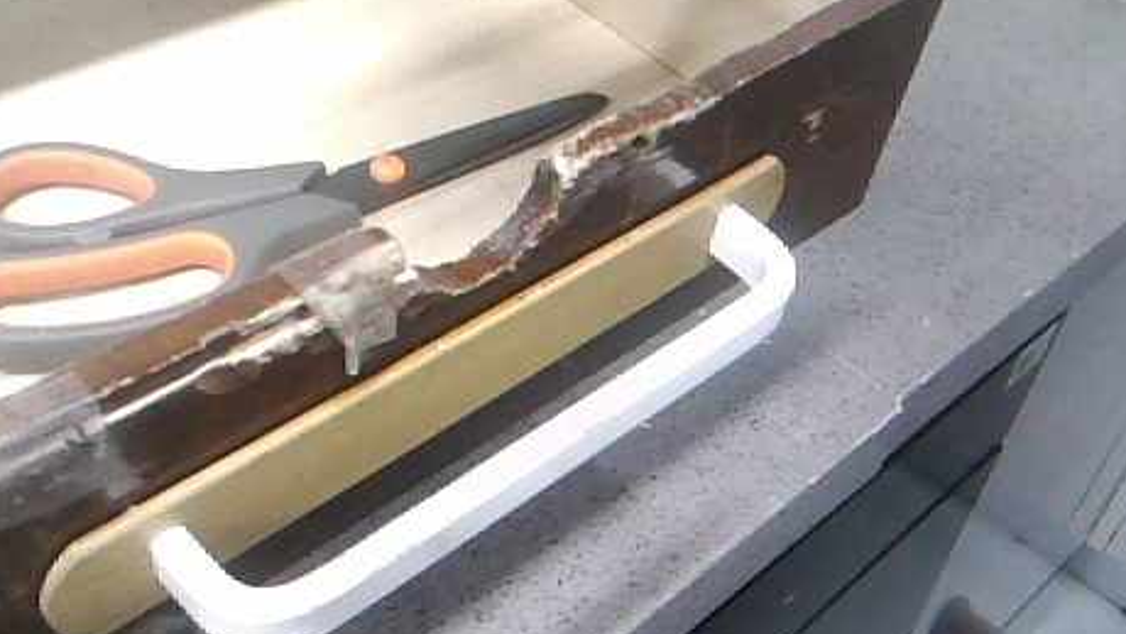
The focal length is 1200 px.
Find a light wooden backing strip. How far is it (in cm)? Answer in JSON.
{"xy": [243, 498], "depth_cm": 22.9}
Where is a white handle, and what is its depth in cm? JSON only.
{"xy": [297, 613], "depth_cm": 21.2}
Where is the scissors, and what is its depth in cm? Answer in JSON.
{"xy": [221, 221], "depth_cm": 30.9}
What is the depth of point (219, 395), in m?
0.212
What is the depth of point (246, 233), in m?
0.308
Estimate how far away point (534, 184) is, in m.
0.250
